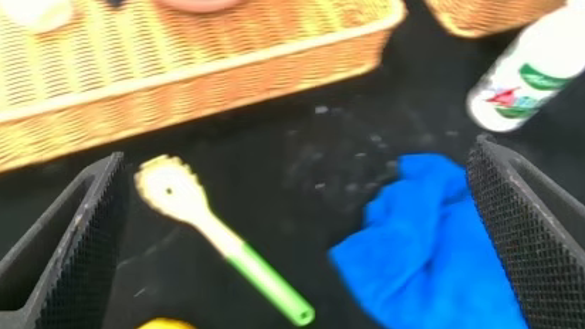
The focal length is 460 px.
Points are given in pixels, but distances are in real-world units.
The segment joining pixel (181, 98) and pixel (376, 168) has a length of 18.0 centimetres.
The camera sees pixel (364, 302) at a depth of 34.1 centimetres.
The photo places pixel (181, 98) at a depth of 36.8 centimetres.
The 3D distance between pixel (30, 142) and pixel (452, 210) comes to 32.6 centimetres.
In camera coordinates, pixel (30, 142) has a depth of 33.9 centimetres.
The photo places pixel (452, 210) at a depth of 35.5 centimetres.
The estimated depth of pixel (530, 146) from the camera is 45.2 centimetres.
Measured point to point, pixel (530, 146) and pixel (280, 294) are 28.6 centimetres apart.
